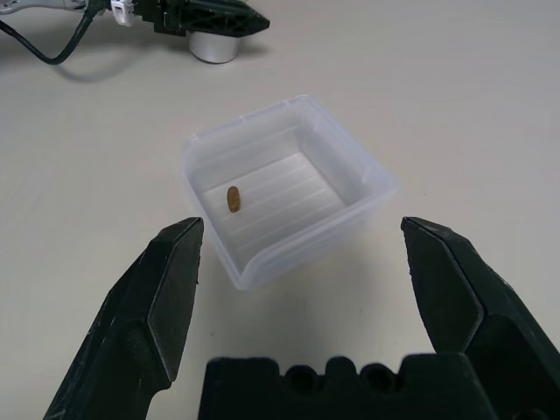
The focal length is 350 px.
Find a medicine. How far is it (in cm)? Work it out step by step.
Location: (234, 198)
Opposite edges: (232, 186), (235, 211)
Size in pixels = sqrt((235 - 232)**2 + (211 - 186)**2) = 25 px
Physical size ~ 1.8 cm
Depth = focal length * physical size / size in pixels = 350 * 1.8 / 25 = 25.2 cm
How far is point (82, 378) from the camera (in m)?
0.064
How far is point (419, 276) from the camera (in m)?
0.108
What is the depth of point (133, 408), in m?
0.075
